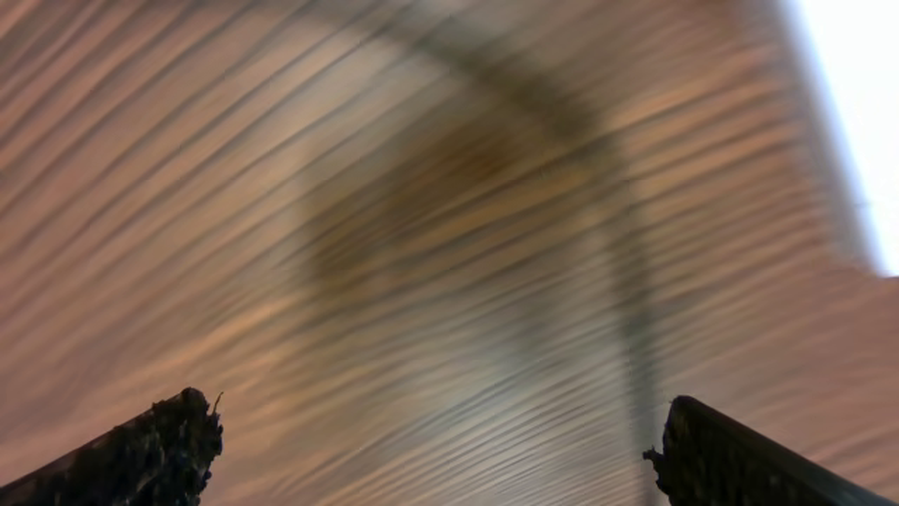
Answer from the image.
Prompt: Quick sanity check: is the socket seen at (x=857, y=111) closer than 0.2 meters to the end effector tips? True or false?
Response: True

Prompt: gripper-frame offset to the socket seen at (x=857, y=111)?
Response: Right 0.116 meters; up 0.054 meters; forward 0.061 meters

